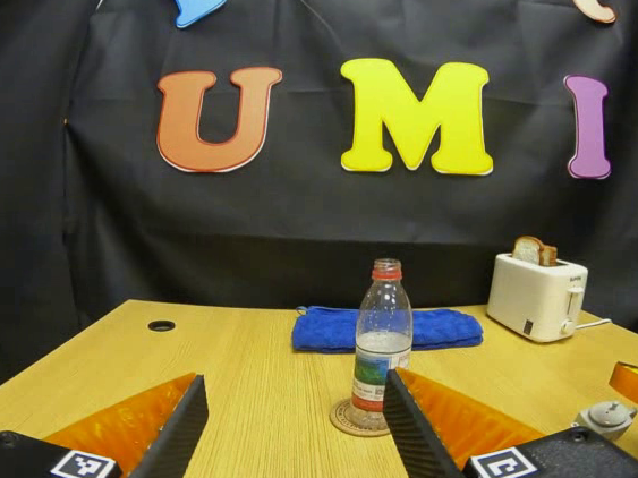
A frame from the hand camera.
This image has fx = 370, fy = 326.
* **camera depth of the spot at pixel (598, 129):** 63.8 cm
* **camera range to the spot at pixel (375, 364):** 33.3 cm
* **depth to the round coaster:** 35.6 cm
